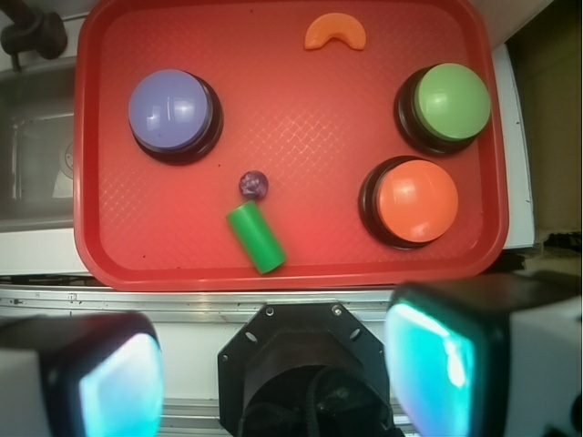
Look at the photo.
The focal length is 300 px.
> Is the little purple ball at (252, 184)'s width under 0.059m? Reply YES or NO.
YES
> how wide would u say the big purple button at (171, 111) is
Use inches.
Around 3.1in across.
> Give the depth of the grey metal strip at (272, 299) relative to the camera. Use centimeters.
The depth is 28.1cm.
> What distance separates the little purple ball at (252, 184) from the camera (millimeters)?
Depth: 263mm.
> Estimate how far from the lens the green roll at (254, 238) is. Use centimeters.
Depth: 26.1cm.
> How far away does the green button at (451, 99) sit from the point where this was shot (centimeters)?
Somewhere near 25.9cm.
